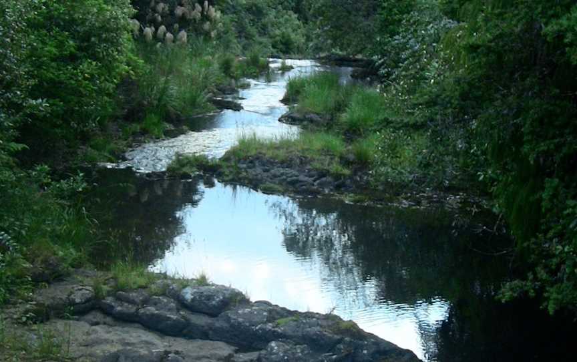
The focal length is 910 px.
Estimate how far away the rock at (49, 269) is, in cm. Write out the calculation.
Edge pixels: (31, 271), (64, 270)
Physical size: about 36.9 cm
Apparent size = sqrt((64 - 31)^2 + (271 - 270)^2) = 33 px
Distance = focal length * physical size / apparent size = 910 * 36.9 / 33 = 1017.5 cm
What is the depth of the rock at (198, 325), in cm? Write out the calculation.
Edge pixels: (185, 318), (213, 318)
Physical size: about 29.8 cm
Apparent size = 213 - 185 = 28 px
Distance = focal length * physical size / apparent size = 910 * 29.8 / 28 = 968.5 cm
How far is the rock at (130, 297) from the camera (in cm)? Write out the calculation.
Edge pixels: (117, 299), (149, 295)
Physical size: about 34.6 cm
Apparent size = sqrt((149 - 117)^2 + (299 - 295)^2) = 32 px
Distance = focal length * physical size / apparent size = 910 * 34.6 / 32 = 983.9 cm
